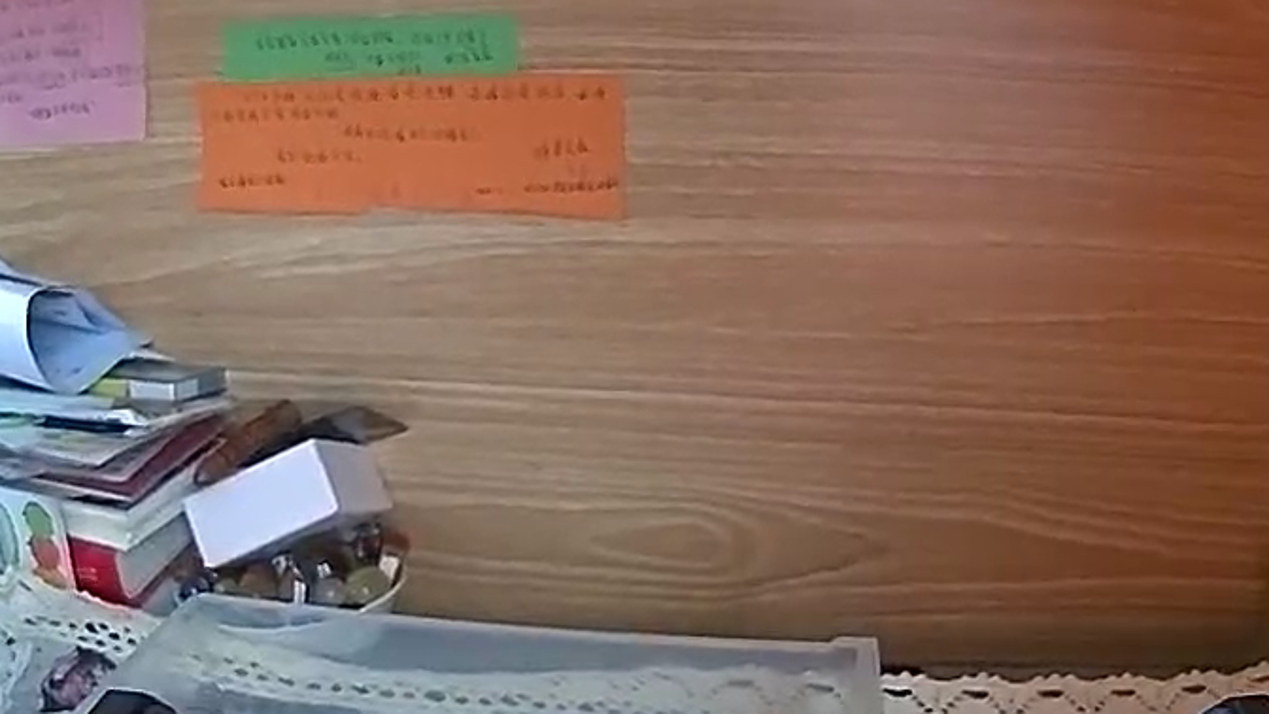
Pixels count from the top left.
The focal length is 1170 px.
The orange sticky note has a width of 6.0 cm.
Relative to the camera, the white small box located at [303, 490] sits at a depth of 48.3 cm.
